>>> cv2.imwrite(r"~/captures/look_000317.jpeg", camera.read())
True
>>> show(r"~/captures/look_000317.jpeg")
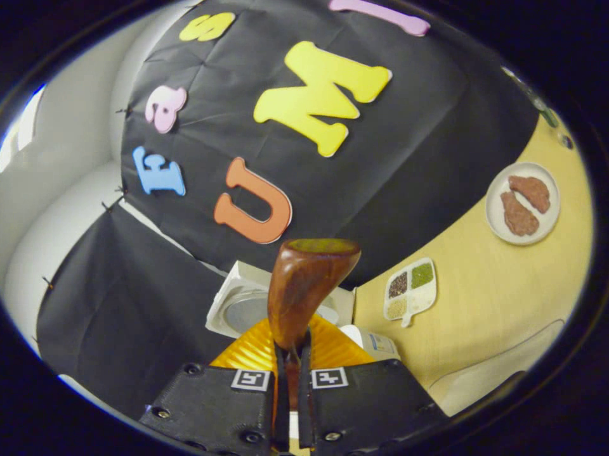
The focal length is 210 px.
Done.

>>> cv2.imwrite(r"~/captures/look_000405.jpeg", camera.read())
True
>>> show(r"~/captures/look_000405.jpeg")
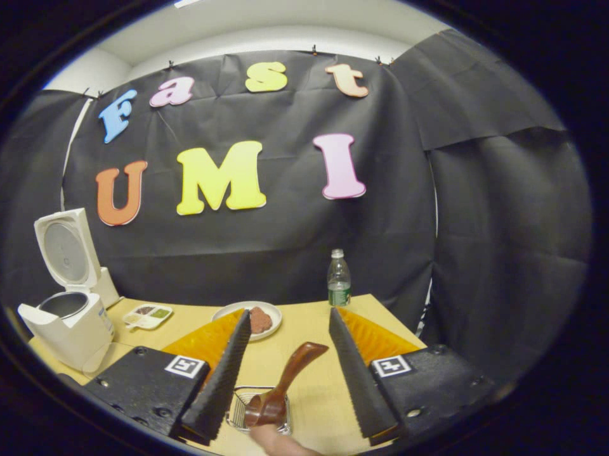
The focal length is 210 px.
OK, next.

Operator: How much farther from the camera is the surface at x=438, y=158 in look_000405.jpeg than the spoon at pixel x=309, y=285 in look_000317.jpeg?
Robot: 64.5 cm.
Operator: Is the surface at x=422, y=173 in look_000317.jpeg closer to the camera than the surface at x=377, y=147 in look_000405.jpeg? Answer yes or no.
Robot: Yes.
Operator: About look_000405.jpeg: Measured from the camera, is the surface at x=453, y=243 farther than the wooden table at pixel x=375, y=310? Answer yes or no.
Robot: Yes.
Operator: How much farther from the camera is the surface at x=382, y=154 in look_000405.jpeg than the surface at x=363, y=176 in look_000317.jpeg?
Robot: 27.5 cm.
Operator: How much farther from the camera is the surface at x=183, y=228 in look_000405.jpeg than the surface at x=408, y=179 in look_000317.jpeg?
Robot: 19.4 cm.
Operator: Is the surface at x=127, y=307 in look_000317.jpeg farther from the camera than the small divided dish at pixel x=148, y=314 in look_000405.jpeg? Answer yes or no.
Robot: Yes.
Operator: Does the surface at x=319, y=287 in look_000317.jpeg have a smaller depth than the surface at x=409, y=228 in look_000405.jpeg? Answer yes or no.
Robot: Yes.
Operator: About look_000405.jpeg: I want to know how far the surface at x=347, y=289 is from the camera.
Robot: About 49.5 cm.
